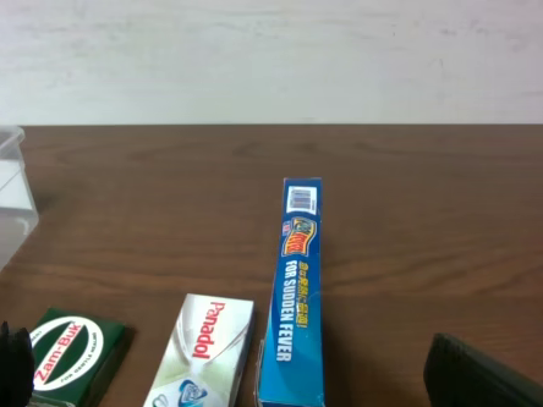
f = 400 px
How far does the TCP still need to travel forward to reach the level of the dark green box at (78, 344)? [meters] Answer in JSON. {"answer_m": 0.128}
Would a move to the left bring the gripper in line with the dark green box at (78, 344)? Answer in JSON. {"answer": true}
